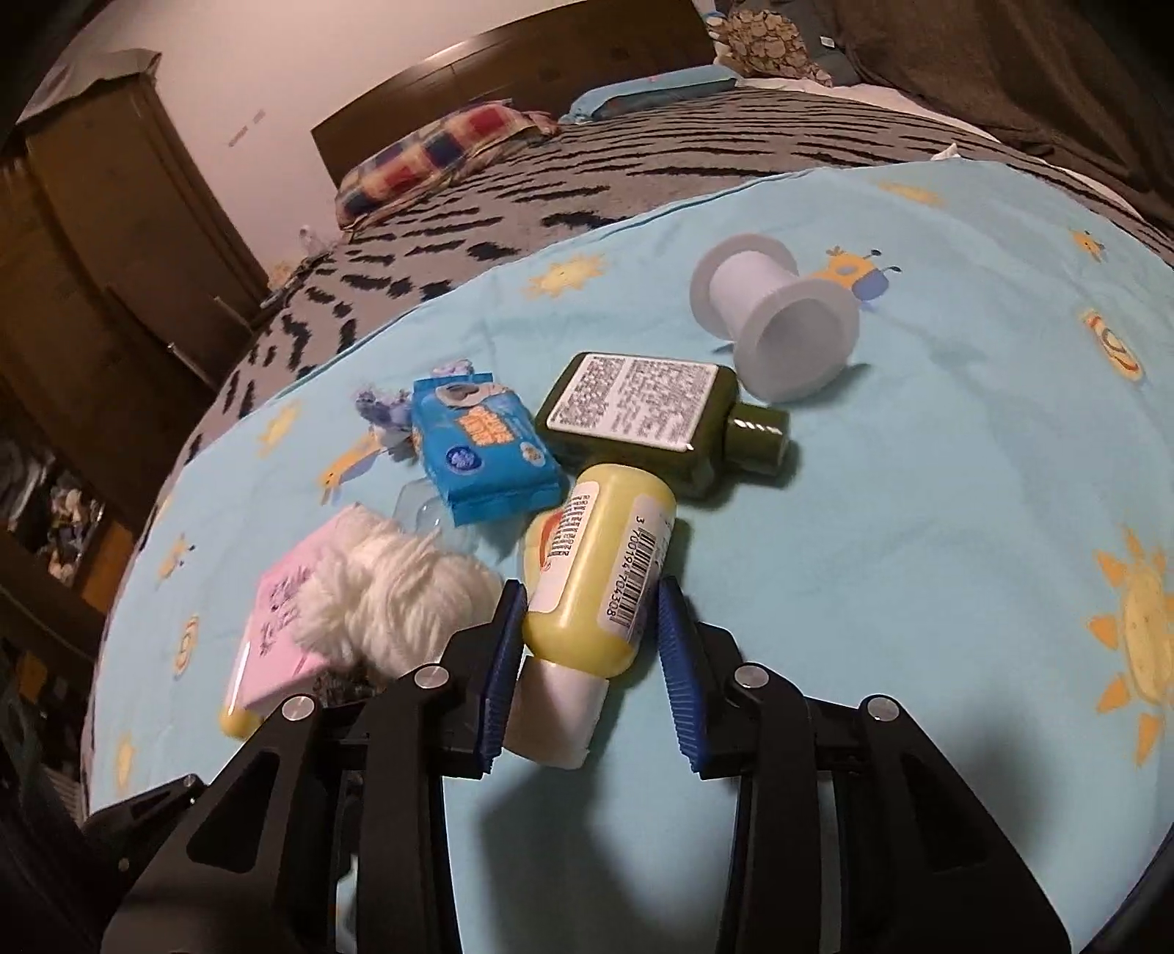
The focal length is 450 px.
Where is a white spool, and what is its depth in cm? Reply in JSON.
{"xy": [778, 315], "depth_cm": 12.3}
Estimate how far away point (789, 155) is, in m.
0.346
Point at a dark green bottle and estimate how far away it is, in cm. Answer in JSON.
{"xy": [646, 418], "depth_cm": 13.4}
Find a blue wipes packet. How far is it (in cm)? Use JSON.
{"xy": [478, 448], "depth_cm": 15.7}
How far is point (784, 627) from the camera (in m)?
0.102
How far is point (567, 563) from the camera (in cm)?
11.1
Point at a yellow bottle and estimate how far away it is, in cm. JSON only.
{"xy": [602, 573], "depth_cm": 10.7}
